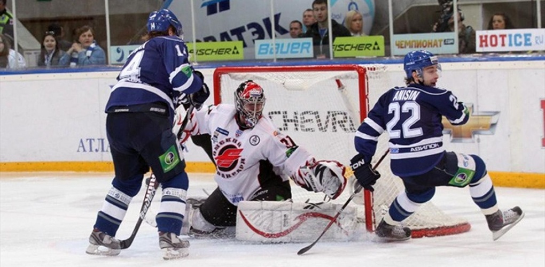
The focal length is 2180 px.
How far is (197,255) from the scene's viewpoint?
9.41 meters

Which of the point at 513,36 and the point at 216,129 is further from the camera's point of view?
the point at 513,36

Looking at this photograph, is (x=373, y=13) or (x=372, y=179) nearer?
(x=372, y=179)

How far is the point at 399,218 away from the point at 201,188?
529 centimetres

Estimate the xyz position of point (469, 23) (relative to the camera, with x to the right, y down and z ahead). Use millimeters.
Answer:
(1358, -754, 14969)

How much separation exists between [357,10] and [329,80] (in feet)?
16.1

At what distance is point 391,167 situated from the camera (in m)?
9.58

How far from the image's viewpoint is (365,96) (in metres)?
10.4

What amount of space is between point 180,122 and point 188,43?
270 inches

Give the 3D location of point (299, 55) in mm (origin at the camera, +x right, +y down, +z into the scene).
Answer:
(203, -588, 16406)

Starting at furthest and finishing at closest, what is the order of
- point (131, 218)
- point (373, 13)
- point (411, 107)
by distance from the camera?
point (373, 13)
point (131, 218)
point (411, 107)

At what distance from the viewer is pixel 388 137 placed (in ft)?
35.3

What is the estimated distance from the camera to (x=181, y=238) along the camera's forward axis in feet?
33.9

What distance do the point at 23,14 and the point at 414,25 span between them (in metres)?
3.84

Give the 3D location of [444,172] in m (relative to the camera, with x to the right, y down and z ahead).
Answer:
(0.75, 0.17, 9.43)

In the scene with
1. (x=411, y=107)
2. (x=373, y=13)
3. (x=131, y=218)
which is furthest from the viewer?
(x=373, y=13)

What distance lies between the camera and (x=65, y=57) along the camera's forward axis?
17578mm

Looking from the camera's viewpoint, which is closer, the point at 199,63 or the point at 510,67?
the point at 510,67

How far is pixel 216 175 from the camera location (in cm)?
1048

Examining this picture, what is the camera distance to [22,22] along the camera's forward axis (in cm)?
1778

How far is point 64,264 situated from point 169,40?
3.47 feet

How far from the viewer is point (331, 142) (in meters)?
11.8

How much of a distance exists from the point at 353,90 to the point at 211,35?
19.6ft
